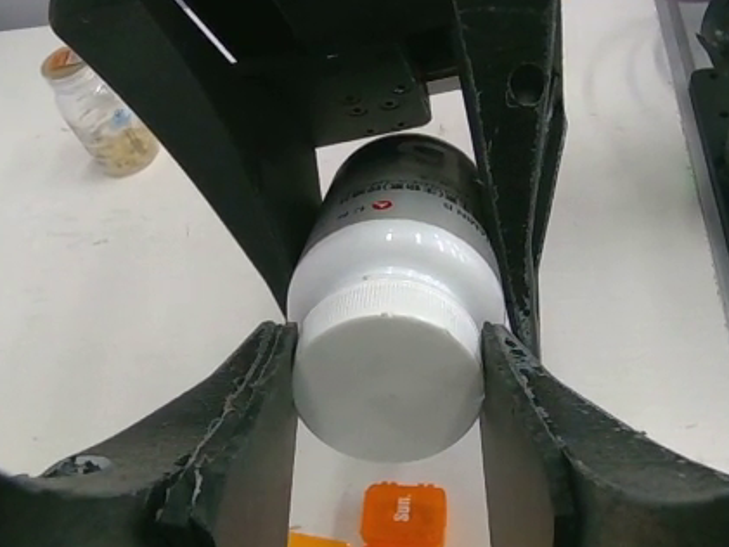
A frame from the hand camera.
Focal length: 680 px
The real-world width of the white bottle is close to 4.8 cm.
